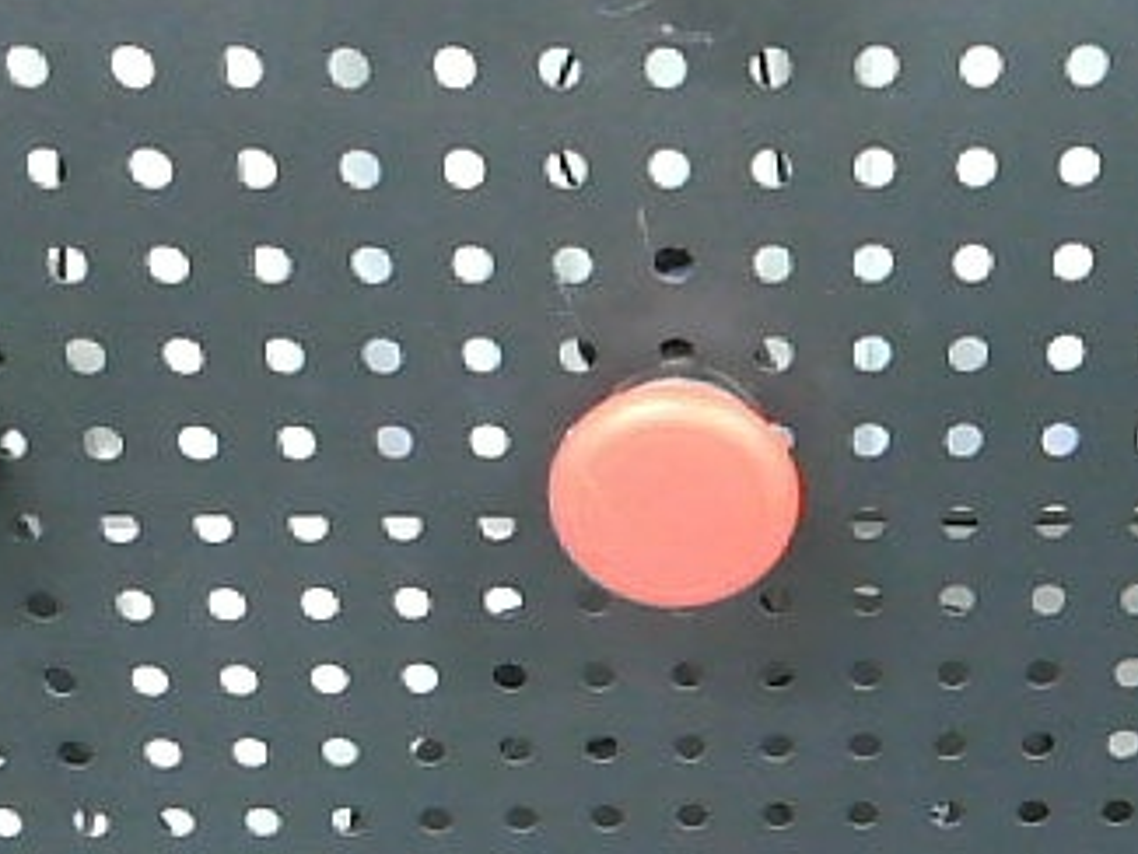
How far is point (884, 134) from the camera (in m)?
0.262
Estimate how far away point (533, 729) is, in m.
0.311
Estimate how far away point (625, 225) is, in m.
0.269
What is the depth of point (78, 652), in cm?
30.4
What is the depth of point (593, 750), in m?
0.314
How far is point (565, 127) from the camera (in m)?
0.261
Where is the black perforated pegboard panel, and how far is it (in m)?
(176, 166), 0.263 m
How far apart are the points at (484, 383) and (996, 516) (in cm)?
8.8
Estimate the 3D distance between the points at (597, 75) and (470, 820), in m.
0.143
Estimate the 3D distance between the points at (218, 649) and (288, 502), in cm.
3.4
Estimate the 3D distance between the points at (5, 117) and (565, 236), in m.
0.086
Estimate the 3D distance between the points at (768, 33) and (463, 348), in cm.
7.1
